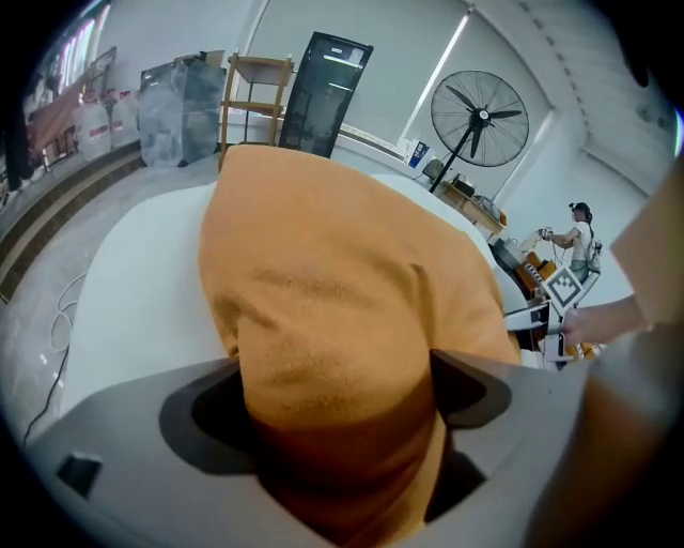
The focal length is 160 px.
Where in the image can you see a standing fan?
(480,117)

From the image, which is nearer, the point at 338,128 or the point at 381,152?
the point at 338,128

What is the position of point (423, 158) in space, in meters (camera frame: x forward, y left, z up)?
(1.361, -0.847, 1.224)

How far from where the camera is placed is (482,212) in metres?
1.216

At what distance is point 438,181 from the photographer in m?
1.123

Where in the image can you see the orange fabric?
(332,311)

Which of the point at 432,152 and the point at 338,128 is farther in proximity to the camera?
the point at 432,152

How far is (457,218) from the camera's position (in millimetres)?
394

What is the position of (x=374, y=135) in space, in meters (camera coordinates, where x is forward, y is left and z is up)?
(1.320, -0.326, 1.435)

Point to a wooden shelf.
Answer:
(251,97)

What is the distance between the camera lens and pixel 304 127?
0.824m

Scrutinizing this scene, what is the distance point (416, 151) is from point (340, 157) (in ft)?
2.560

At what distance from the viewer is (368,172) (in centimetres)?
143.4

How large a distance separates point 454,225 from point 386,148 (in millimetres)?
1619

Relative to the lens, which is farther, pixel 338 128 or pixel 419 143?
pixel 419 143

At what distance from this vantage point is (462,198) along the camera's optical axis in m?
1.197

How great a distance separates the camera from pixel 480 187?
162.1 centimetres

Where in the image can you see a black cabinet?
[326,97]

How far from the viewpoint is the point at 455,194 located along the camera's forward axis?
1265 mm

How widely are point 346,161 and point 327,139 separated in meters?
0.494

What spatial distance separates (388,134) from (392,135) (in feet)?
0.154
